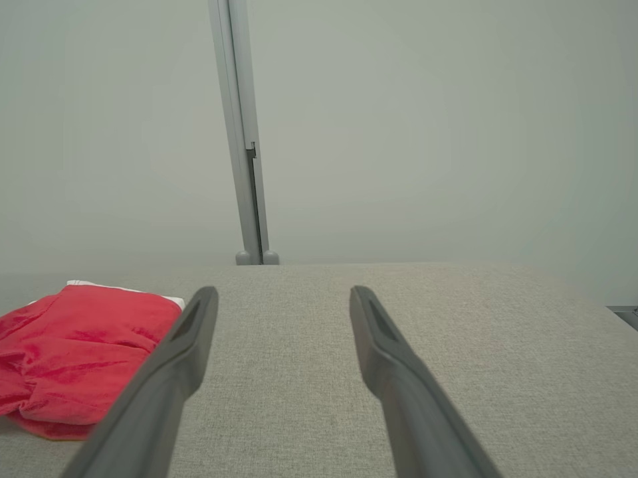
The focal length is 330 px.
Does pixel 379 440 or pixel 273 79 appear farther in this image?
pixel 273 79

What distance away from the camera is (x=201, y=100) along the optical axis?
26.47 inches

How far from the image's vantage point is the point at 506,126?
0.701 meters

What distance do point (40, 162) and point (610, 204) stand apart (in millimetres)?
1280

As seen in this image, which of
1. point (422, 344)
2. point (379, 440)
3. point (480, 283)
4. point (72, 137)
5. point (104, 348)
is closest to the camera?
point (379, 440)

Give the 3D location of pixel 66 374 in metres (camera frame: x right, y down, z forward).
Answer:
(-0.198, 0.106, 0.226)

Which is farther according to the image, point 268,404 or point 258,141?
point 258,141

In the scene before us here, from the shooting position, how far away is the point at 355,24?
0.625 meters

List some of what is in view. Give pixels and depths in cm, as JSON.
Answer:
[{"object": "folded garment", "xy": [65, 352], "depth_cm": 23.7}]

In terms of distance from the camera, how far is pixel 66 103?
0.661m

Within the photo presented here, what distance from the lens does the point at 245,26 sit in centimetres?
62.1

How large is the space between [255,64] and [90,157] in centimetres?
43.2

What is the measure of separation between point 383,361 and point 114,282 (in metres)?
0.488

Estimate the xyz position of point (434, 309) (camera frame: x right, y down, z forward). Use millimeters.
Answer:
(128, 80, 381)

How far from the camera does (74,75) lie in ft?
2.100

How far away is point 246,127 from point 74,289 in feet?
1.591

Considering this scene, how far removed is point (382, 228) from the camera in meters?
0.792

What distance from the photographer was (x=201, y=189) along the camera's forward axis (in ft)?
2.460
